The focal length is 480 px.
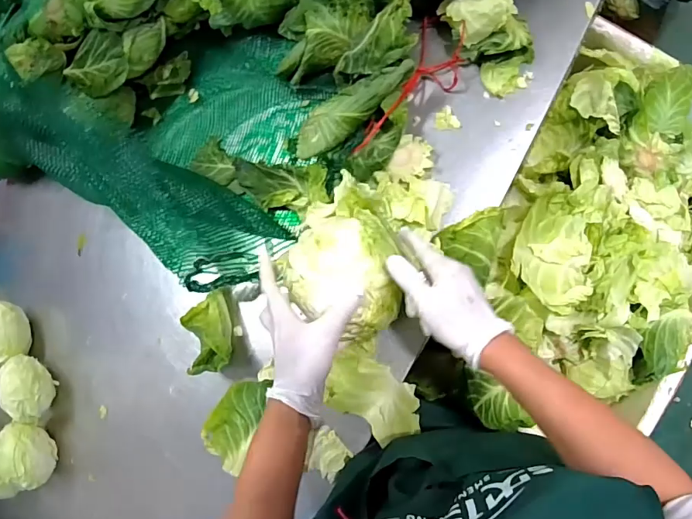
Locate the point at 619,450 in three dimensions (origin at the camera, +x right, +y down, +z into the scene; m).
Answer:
(0.206, 0.141, 0.295)

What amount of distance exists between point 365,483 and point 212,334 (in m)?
0.286

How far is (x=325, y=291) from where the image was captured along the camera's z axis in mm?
462

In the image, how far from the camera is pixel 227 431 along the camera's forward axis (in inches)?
22.57

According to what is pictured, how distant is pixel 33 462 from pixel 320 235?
628 millimetres

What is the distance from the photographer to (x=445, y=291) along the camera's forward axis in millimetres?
419

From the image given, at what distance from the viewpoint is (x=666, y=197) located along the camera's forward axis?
672 mm

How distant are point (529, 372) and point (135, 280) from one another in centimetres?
58.2

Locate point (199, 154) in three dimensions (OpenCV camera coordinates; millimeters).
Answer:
(-218, -158, 674)

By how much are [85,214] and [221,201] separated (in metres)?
0.343

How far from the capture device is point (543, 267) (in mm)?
599

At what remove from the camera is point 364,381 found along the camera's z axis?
0.563 m

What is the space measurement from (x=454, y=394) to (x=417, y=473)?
0.715 ft

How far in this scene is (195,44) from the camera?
2.443 ft

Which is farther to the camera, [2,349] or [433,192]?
[2,349]

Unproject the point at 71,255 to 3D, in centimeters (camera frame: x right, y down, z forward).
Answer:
(-49.2, -1.9, 75.2)

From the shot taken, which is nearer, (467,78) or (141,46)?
(467,78)

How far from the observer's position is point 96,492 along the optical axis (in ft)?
2.175

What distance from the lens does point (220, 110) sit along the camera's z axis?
2.241 feet

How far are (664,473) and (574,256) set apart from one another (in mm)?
368
